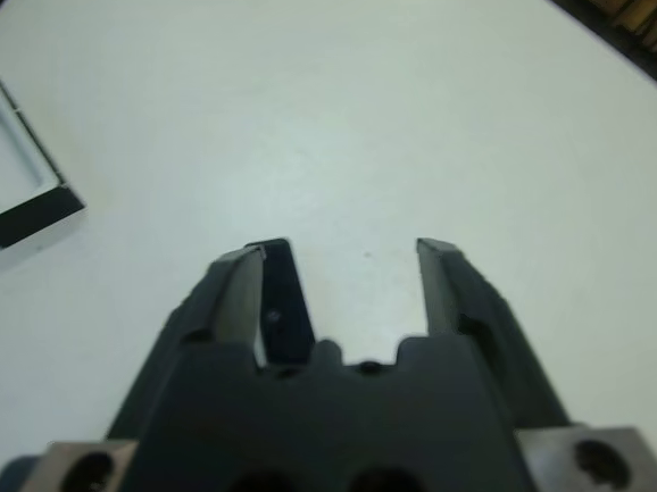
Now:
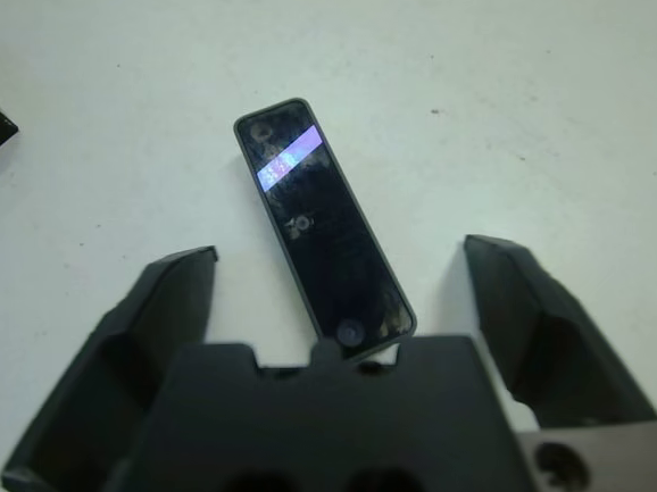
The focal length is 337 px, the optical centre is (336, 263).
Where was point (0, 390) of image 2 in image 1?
[49, 390]
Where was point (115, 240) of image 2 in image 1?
[147, 300]
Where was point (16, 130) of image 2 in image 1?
[83, 206]
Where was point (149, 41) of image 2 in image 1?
[191, 162]
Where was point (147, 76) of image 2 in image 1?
[186, 188]
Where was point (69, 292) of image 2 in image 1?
[110, 330]
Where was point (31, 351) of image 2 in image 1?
[76, 366]
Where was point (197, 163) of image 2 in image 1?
[210, 256]
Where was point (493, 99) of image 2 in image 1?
[402, 250]
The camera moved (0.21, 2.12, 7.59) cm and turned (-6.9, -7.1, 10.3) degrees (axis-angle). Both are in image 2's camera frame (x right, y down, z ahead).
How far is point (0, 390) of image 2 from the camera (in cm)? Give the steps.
Match in image 1: (49, 390)
Lens distortion: too large to triangulate
Depth: about 10.3 cm
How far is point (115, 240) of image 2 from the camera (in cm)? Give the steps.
Match in image 1: (147, 300)
Lens distortion: small
Corrected for the turn = (147, 300) rotated by (6.9, 7.1, -10.3) degrees = (205, 286)
Parallax in x = 205 - 115 = 90 px
Pixels from centre = 205 - 336 = -131 px
Depth = (focal length * move right - pixels from centre * move ahead) / parallax = (337 * 0.21 - (-131) * 7.59) / 90 = (70.77 - (-994.29)) / 90 = 1065.06 / 90 = 11.8 cm
